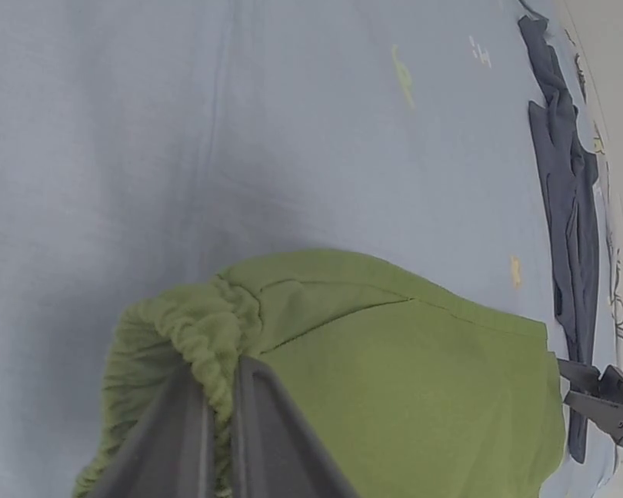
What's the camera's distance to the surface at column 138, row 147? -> 0.137 m
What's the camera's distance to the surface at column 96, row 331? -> 0.124 m
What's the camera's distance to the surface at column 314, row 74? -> 0.211 m
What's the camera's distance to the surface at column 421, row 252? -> 0.265 m
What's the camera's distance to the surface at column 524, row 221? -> 0.427 m
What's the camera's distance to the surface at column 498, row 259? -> 0.359 m
